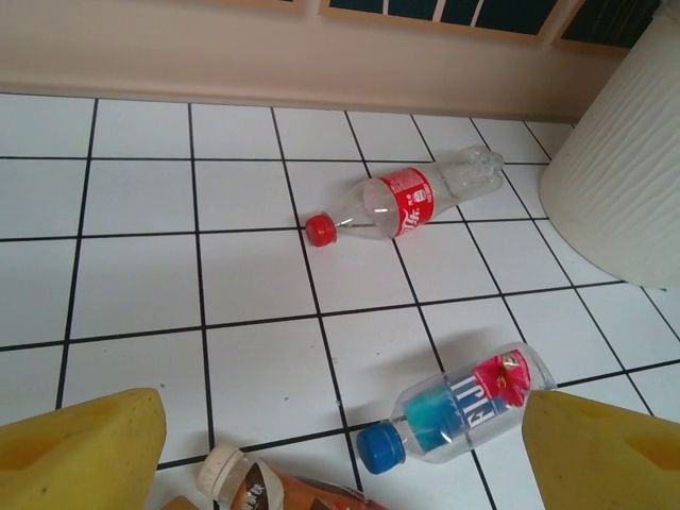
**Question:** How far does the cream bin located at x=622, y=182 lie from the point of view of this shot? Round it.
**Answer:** That's 17 in.

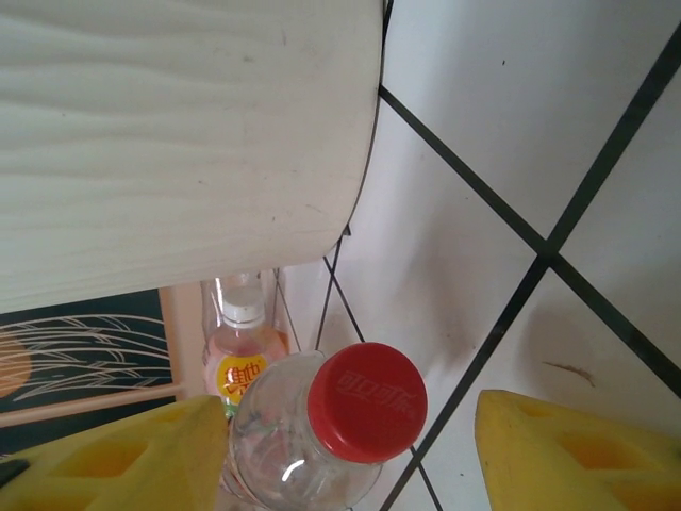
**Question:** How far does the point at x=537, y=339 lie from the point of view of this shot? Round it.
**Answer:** That's 4 in.

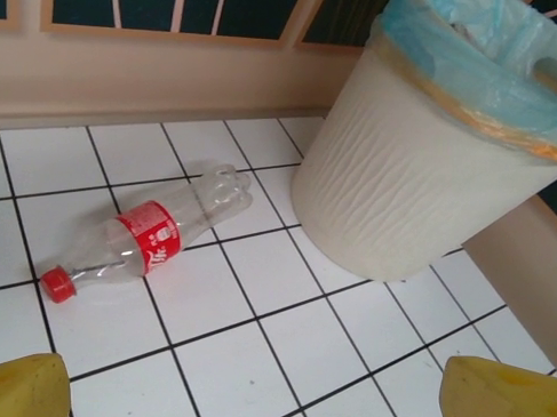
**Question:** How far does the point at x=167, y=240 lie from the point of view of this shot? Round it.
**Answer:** That's 17 in.

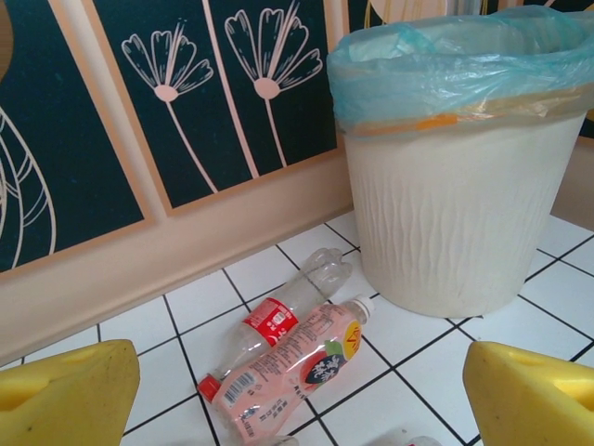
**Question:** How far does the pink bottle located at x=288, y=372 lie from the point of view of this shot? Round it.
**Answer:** That's 14 in.

